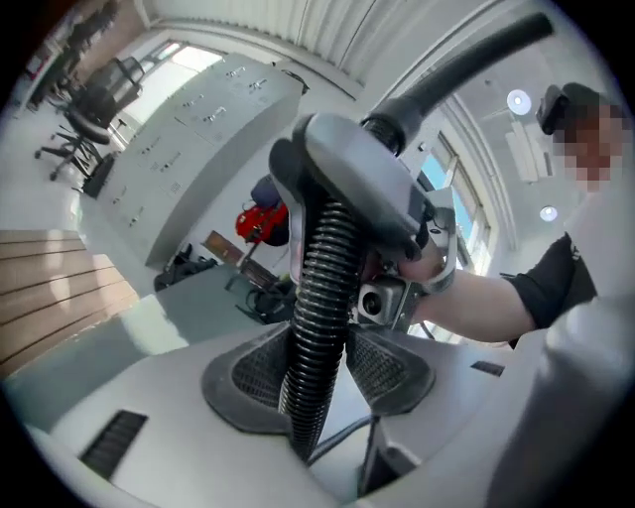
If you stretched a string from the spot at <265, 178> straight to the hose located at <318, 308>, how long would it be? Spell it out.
forty-one inches
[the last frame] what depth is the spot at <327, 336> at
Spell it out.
three inches
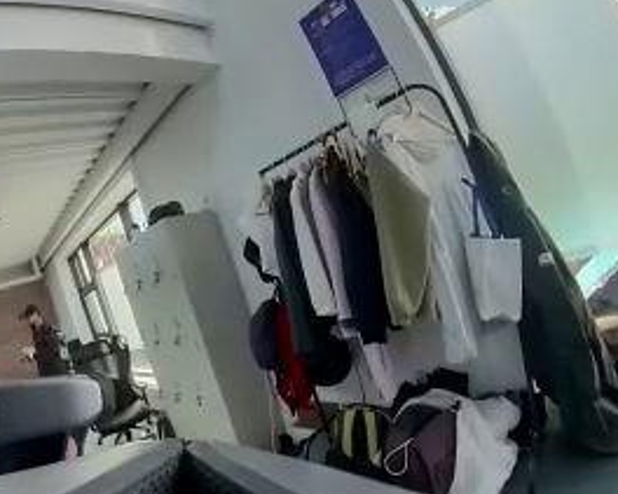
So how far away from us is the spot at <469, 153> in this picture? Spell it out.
fifty inches
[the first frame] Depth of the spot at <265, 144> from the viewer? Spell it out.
forty-eight inches
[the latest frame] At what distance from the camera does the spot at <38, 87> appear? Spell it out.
sixty-six inches
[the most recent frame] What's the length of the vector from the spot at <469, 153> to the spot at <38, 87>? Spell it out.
ninety-two inches
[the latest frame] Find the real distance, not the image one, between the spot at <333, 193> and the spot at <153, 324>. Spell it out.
sixty-seven inches
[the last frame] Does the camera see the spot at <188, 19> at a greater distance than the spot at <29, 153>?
no
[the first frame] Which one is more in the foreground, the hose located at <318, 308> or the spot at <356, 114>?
the hose located at <318, 308>
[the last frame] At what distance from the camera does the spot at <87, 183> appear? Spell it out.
one hundred twenty-nine inches
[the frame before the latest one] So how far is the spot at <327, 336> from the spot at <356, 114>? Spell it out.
eighty-nine inches
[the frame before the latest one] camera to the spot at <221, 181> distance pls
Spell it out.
forty-one inches
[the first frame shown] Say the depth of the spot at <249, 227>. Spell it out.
thirty-six inches
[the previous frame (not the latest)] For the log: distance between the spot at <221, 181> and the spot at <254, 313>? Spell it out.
forty-two inches
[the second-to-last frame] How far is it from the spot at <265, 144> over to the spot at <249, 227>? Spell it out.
thirty-six inches
